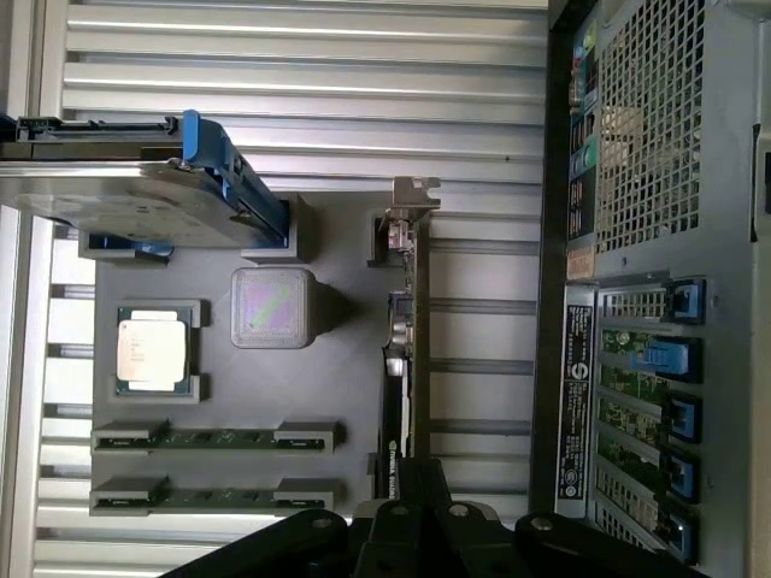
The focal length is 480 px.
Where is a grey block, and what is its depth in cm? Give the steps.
Pixel: (271, 307)
Edges: (231, 307), (316, 307)
Size in the image = 316 − 231 = 85 px
True size ≈ 3.0 cm
Distance = focal length × true size ÷ size in the image = 480 × 3.0 ÷ 85 = 16.9 cm
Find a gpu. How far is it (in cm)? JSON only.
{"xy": [400, 349], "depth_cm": 23.7}
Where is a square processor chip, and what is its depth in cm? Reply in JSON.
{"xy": [152, 349], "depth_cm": 29.1}
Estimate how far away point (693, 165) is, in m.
0.174
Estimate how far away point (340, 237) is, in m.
0.310
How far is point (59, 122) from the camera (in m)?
0.161
